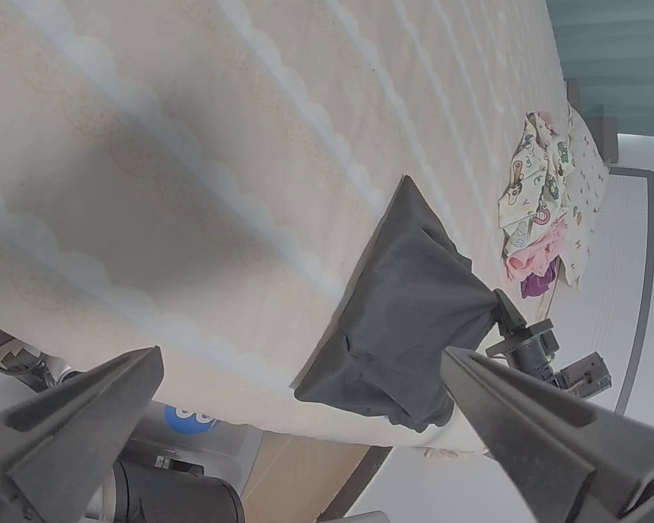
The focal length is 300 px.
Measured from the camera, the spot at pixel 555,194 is 51.3 cm away.
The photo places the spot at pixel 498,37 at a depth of 37.9 cm.
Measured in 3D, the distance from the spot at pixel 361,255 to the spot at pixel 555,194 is 51.3 cm.
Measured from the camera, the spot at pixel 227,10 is 12.1 cm away.
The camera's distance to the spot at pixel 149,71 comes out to 10.7 cm.
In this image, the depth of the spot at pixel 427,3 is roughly 23.4 cm.
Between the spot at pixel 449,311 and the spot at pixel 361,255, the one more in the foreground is the spot at pixel 361,255.
